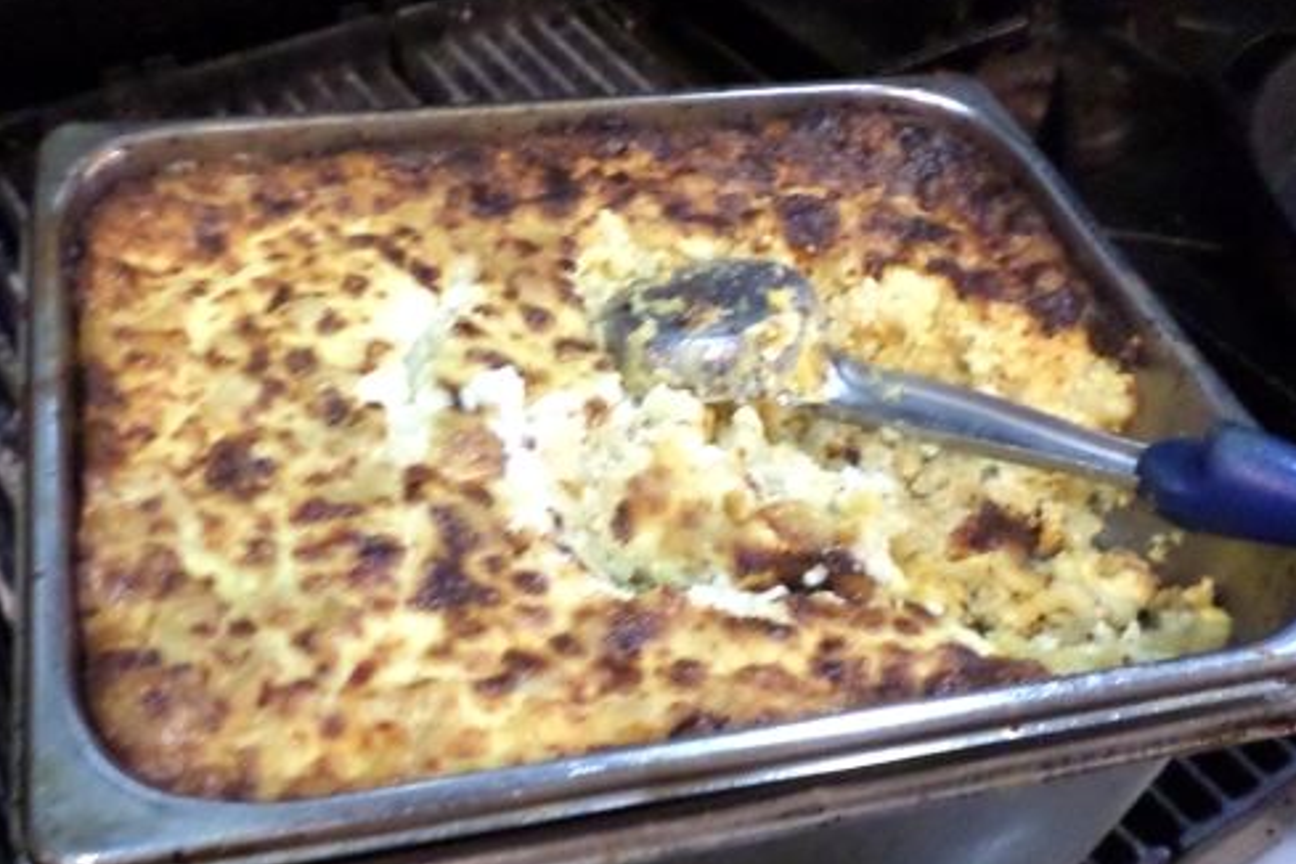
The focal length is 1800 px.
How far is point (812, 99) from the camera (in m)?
0.542
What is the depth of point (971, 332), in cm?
49.5
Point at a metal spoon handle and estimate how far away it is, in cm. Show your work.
Position in the image: (976, 422)
Opposite edges: (825, 382), (1133, 465)
Apparent span = sqrt((1133 - 825)**2 + (465 - 382)**2) = 319 px
Physical span ~ 8.0 cm
Distance = focal length * physical span / apparent span = 1800 * 8.0 / 319 = 45.1 cm
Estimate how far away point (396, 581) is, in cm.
41.7
